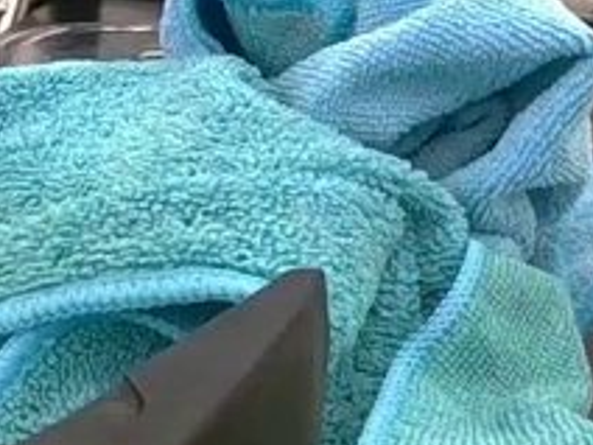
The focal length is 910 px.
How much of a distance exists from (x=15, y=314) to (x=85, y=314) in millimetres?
19

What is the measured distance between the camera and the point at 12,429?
0.195 m

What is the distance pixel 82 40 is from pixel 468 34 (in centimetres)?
48.9

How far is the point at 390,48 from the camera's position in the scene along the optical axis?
0.711 ft

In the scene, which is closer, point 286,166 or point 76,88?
point 286,166

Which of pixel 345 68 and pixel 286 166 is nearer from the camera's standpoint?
pixel 286 166

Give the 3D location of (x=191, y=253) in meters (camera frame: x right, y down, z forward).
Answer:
(-0.020, 0.006, 0.187)

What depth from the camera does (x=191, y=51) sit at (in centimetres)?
23.6

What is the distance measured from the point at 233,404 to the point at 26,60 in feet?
1.913

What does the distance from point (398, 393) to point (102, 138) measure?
3.54 inches

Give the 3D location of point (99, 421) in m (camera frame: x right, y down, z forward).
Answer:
(-0.014, 0.014, 0.071)

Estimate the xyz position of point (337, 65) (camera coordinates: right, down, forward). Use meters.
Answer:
(0.010, -0.039, 0.223)

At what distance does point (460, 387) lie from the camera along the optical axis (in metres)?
0.177

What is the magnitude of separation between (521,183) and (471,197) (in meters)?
0.013

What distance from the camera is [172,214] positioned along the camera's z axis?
195 mm

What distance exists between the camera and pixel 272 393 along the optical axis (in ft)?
0.274

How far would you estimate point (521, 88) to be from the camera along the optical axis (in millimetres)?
217

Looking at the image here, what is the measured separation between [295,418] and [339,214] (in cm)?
10.1

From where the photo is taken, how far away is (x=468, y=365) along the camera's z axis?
7.24 inches

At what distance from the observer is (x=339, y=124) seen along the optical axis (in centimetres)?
21.7
